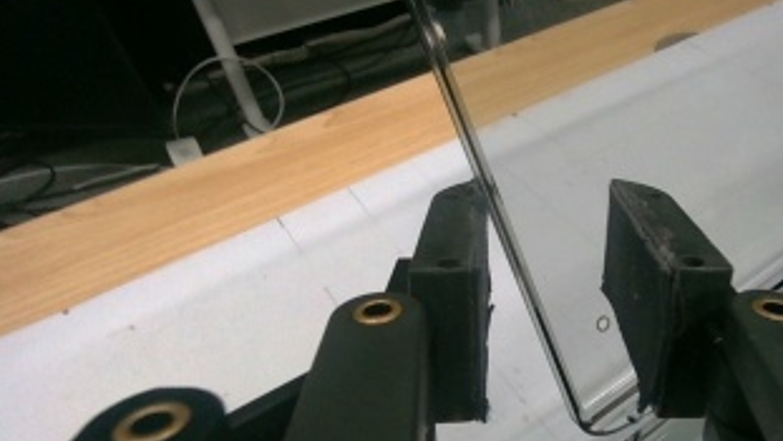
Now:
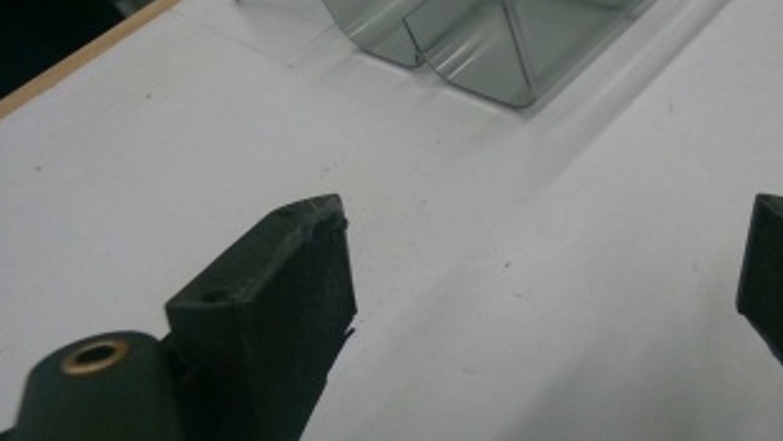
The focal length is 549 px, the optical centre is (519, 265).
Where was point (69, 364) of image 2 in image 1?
on the gripper
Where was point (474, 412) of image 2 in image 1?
out of view
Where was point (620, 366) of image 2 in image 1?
out of view
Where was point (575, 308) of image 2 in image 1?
out of view
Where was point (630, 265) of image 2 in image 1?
out of view
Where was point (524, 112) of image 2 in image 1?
out of view
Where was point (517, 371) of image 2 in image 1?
out of view
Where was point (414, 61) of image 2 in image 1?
out of view
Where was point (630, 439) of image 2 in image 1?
out of view
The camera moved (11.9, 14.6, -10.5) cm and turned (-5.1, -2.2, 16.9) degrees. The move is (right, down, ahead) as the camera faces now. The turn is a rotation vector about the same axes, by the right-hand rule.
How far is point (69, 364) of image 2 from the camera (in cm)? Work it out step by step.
Same point in image 1: it moves with the camera, so can't triangulate
Depth ~ 6.7 cm
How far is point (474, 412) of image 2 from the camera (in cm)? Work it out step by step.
Same point in image 1: out of view, so can't triangulate
Depth ~ 12.9 cm
